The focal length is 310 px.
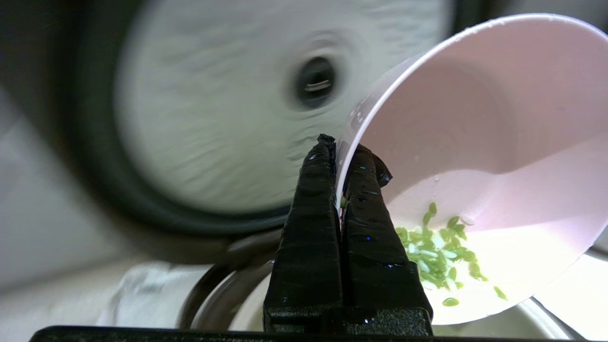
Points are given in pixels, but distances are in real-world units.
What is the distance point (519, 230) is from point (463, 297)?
0.04 m

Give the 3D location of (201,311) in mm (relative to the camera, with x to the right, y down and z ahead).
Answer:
(-89, 114, 260)

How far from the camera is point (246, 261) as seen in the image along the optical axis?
269 mm

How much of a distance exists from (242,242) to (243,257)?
0.02m

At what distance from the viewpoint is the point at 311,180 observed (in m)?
0.11

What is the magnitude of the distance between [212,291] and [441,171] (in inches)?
8.59

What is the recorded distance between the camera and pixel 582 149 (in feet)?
0.45

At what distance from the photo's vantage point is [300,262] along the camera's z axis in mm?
78

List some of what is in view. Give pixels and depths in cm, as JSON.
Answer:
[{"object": "pale pink bowl", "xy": [474, 119], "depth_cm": 15.1}]

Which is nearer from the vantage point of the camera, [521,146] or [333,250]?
[333,250]

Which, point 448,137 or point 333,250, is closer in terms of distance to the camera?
point 333,250

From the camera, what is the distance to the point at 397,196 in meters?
0.17

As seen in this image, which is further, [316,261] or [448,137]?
[448,137]

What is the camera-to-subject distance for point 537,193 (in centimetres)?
15.2

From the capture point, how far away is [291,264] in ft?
0.26

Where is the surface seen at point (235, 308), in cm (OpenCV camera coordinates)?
(-5.9, 10.8, 25.4)

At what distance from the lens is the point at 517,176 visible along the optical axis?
0.517 ft

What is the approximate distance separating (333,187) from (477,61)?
8.5 cm
